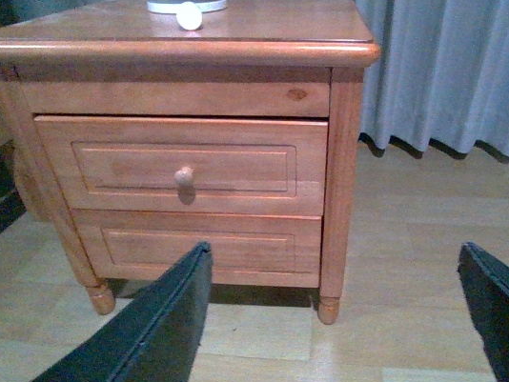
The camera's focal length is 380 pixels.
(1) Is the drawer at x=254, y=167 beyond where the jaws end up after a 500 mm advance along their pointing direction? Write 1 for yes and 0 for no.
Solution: 0
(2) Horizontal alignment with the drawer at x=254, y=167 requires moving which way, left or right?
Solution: Left
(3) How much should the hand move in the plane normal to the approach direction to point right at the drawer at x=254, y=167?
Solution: 75 mm left, then 188 mm down
